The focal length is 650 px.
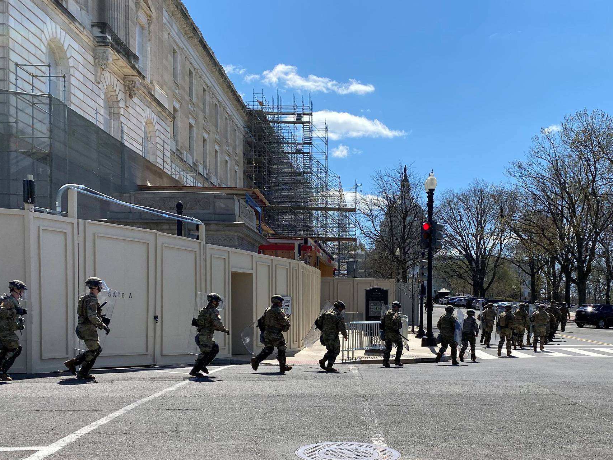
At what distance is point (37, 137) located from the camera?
62.2 feet

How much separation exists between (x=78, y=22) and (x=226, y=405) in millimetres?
22208

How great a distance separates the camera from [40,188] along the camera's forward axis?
1872cm

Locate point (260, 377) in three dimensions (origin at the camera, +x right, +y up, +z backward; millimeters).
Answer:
(-798, -2580, -11400)

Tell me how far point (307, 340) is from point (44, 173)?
1110cm

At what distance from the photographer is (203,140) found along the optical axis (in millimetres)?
47597

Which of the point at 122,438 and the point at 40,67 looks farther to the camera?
the point at 40,67

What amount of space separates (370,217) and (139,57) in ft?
67.6

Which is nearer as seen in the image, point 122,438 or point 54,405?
point 122,438

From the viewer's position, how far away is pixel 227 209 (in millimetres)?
22135

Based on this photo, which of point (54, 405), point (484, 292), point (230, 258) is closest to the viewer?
point (54, 405)

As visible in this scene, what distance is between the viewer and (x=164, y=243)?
1395 cm

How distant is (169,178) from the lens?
32883 millimetres

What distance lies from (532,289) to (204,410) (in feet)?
228

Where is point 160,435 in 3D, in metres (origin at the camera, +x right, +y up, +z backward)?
(-1.40, -1.97, -6.25)

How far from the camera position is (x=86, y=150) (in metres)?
22.1

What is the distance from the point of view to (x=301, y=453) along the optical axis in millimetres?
5664

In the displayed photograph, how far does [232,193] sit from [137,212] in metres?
7.84

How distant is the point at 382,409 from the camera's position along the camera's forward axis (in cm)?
790

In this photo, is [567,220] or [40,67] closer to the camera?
[40,67]

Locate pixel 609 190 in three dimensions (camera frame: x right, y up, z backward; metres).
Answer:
(22.19, 2.88, -47.96)

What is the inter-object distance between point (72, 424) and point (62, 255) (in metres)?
5.28

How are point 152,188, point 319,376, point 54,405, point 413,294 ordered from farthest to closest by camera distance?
point 413,294 → point 152,188 → point 319,376 → point 54,405
